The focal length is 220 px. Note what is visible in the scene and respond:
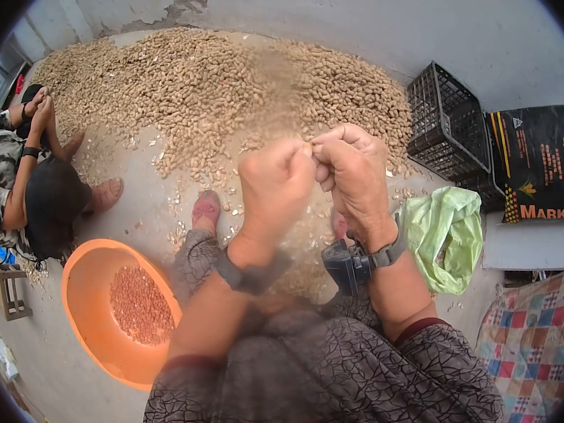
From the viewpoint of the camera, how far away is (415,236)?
23.16 inches

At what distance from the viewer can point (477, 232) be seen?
56.9 cm

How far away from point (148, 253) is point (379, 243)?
0.737m

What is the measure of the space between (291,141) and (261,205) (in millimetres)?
68

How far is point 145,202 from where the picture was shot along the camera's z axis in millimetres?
664

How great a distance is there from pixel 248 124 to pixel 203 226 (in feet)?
1.310

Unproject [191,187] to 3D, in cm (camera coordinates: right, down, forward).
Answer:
(-30.9, -8.2, 69.2)

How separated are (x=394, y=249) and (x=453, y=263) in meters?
0.723

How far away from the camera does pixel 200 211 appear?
2.069 ft

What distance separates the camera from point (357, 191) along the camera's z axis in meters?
0.183

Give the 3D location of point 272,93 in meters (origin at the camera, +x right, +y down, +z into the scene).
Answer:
(-0.038, -0.436, 0.716)

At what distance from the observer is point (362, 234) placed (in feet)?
0.689

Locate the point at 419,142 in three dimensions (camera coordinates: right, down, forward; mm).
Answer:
(550, -282, 715)

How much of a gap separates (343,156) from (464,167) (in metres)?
0.896

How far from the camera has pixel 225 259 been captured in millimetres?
213

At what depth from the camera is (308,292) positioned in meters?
0.667

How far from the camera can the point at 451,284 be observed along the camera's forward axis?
0.544 metres
